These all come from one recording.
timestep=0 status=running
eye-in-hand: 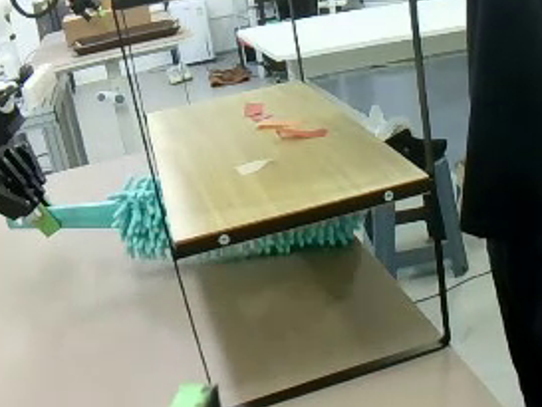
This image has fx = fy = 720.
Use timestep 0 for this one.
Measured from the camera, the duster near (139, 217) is 80 cm away.
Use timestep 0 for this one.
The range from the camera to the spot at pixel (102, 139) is 344 cm.
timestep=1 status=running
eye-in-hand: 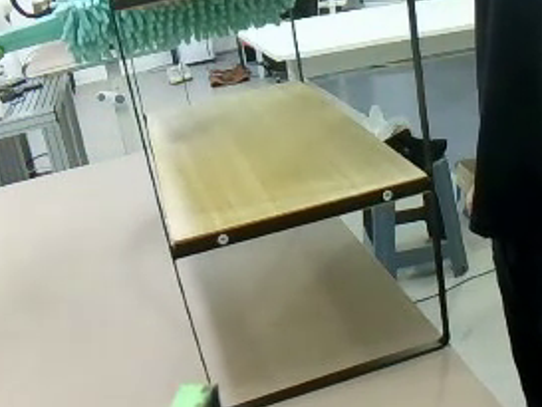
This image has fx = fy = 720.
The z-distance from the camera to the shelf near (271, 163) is 62 cm.
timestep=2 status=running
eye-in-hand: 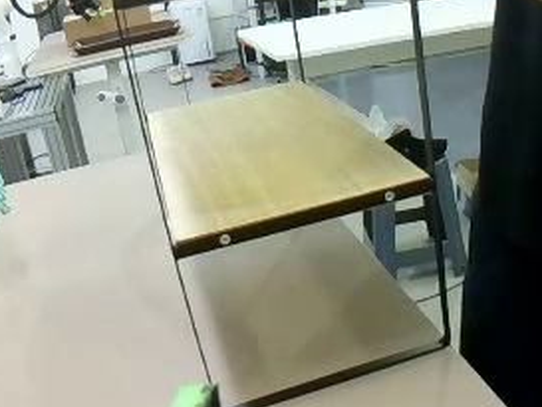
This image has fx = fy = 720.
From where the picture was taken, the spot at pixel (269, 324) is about 69 cm away.
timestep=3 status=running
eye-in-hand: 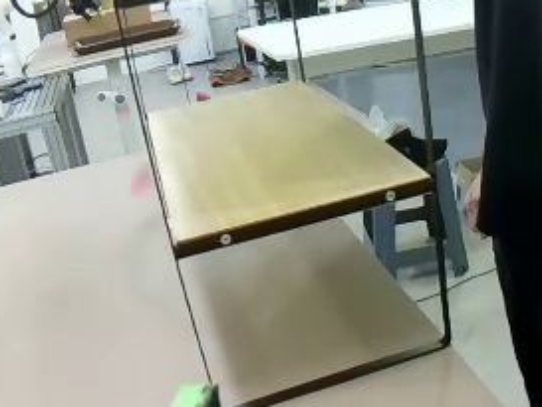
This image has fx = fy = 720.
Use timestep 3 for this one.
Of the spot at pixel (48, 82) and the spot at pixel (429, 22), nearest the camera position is the spot at pixel (429, 22).
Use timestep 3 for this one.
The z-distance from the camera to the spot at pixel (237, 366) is 64 cm.
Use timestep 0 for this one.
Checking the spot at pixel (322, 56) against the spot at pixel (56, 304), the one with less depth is the spot at pixel (56, 304).
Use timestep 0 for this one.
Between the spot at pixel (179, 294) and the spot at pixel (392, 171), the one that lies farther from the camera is the spot at pixel (179, 294).
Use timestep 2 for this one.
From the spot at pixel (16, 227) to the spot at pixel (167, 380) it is 53 cm.
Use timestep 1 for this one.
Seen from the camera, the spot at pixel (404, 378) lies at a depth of 57 cm.
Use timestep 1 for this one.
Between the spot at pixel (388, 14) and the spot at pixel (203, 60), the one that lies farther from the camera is the spot at pixel (203, 60).
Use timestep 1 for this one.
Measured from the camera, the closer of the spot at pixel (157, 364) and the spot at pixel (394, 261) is the spot at pixel (157, 364).
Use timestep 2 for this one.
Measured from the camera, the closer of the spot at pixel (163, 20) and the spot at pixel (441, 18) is the spot at pixel (441, 18).
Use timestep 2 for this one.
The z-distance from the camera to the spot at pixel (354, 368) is 59 cm.
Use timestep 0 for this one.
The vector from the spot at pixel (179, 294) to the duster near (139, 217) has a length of 10 cm.
